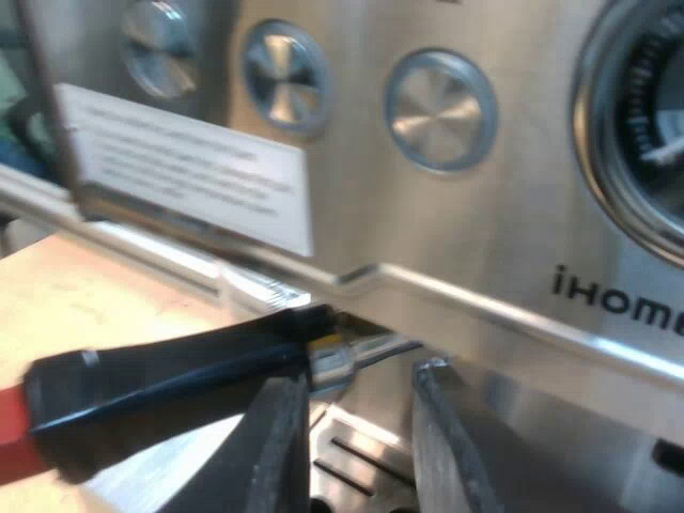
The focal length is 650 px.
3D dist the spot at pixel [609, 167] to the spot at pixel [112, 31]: 10 cm
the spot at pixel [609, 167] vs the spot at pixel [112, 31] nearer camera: The spot at pixel [609, 167]
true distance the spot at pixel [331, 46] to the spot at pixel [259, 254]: 5 cm
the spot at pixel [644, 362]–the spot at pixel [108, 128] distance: 13 cm
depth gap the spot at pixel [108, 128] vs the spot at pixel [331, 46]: 4 cm
